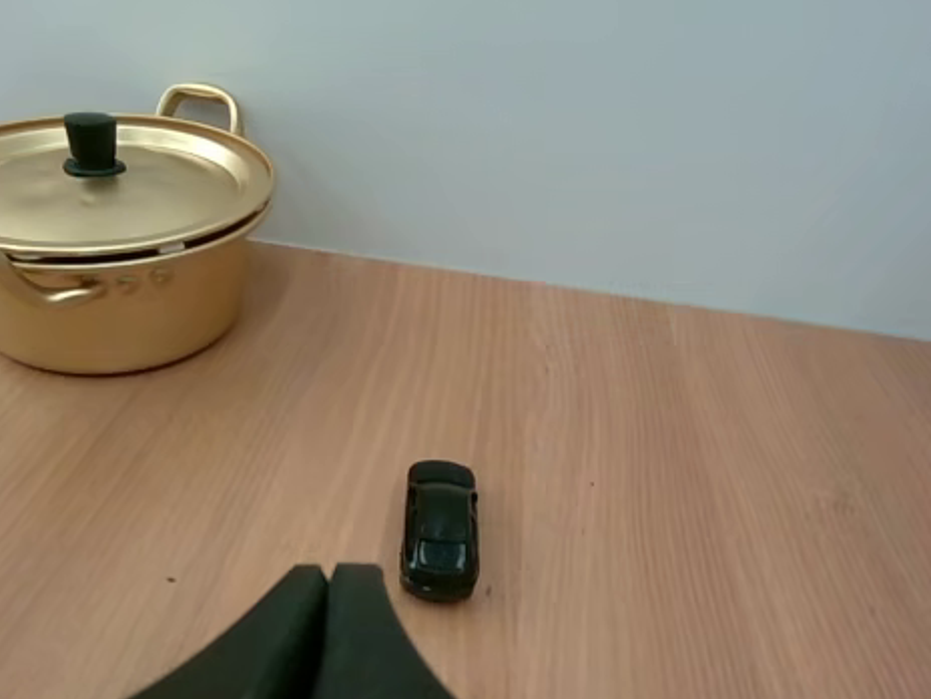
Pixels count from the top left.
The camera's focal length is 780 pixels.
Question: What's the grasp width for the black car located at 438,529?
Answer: 2.6 cm

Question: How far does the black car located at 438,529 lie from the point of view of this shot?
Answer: 27.3 cm

